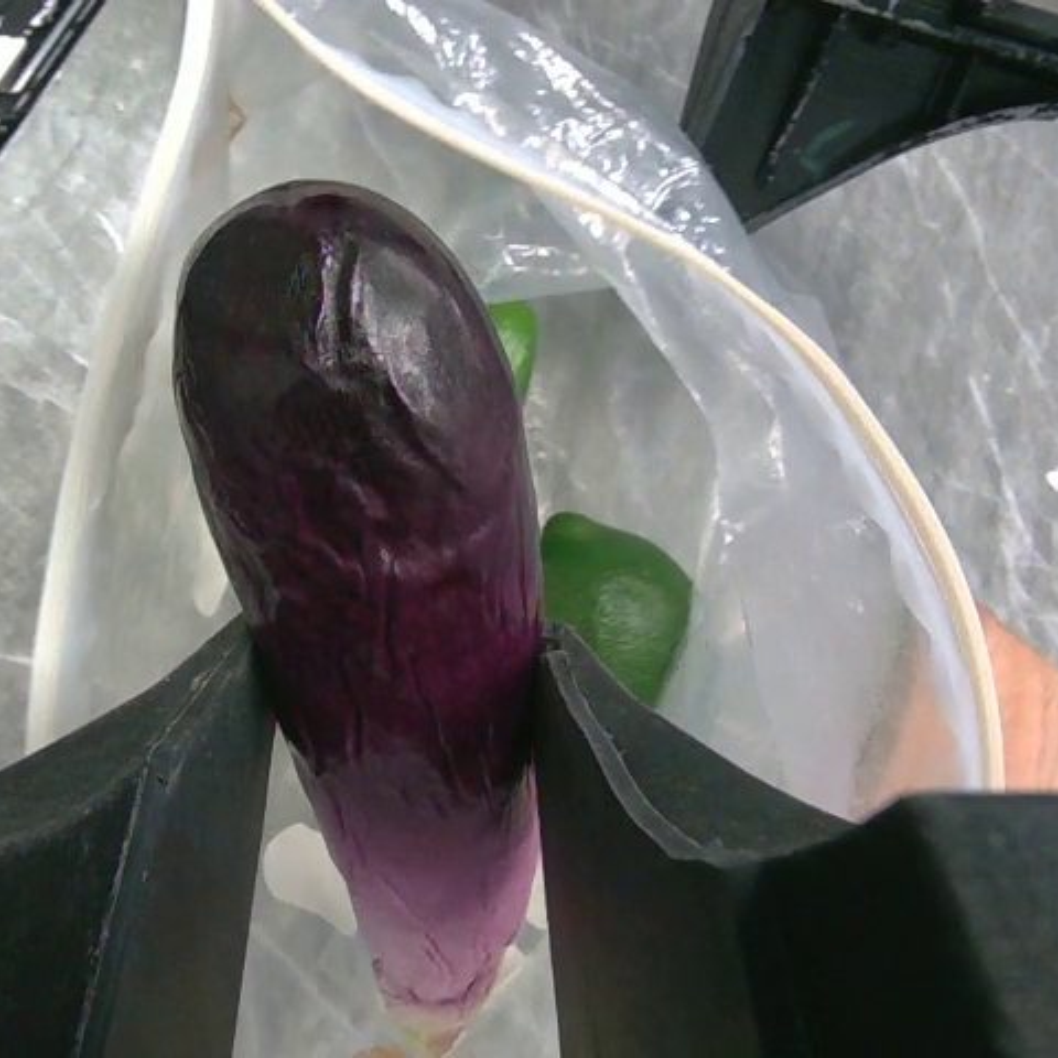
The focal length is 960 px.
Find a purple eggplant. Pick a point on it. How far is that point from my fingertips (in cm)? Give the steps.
Where the fingertips would meet: at (403, 645), depth ≈ 14.9 cm
Purple eggplant: at (355, 439), depth ≈ 10.4 cm
Ahead = object depth − fingertip depth = 10.4 − 14.9 = -4.5 cm
Right of the fingertips ≈ -0.3 cm
Down from the fingertips ≈ -2.8 cm
Distance = √(ahead² + right² + down²) = √((-4.5)² + (-0.3)² + (-2.8)²) = 5.3 cm
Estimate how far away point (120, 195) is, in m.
0.284
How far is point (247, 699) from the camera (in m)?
0.123
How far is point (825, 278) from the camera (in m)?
0.394
